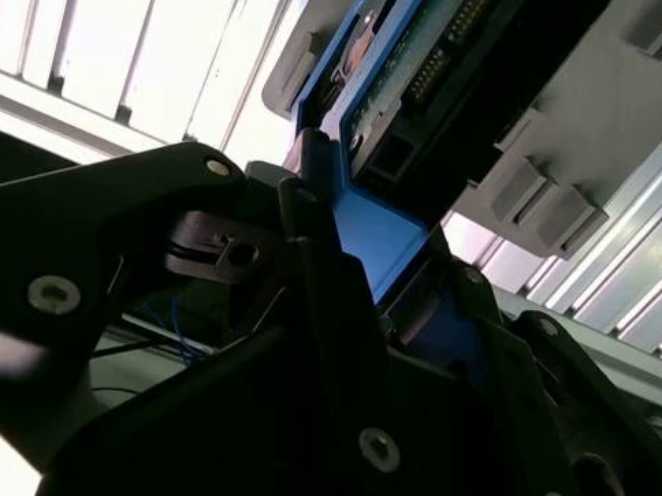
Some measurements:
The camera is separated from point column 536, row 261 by 35.5 cm.
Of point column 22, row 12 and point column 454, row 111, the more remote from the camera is point column 22, row 12.
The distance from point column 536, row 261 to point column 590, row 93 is 11.3 cm.
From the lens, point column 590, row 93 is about 28.9 cm away.
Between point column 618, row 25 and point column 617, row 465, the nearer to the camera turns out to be point column 617, row 465.
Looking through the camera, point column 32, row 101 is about 30.2 cm away.
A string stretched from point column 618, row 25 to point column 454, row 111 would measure 21.1 cm.
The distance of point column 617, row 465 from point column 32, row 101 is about 32.6 cm.
